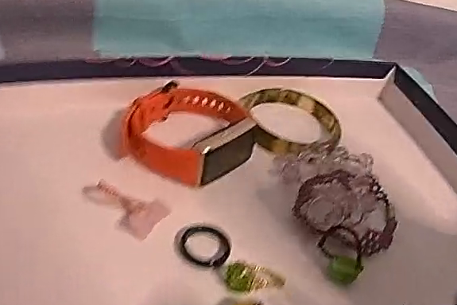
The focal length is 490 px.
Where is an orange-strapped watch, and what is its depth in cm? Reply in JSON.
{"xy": [196, 165], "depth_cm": 23.0}
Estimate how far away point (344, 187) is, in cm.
24.2
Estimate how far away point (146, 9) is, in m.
0.340
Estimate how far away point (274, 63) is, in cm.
29.6
